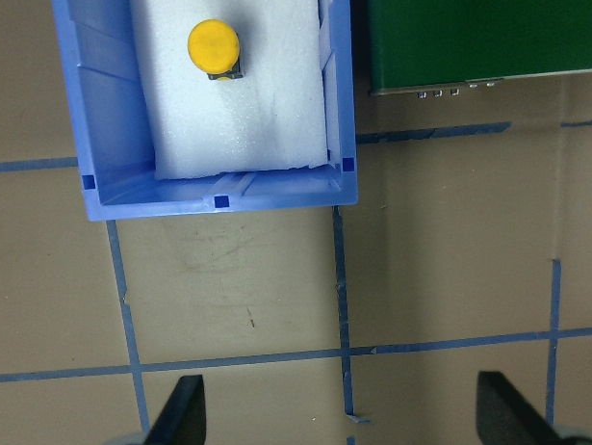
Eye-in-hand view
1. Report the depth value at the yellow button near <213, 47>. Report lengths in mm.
335
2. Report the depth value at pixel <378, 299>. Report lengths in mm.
495
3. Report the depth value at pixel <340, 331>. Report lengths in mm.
502
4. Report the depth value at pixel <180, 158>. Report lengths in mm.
425
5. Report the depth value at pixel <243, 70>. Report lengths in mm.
409
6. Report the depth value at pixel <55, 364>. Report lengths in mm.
509
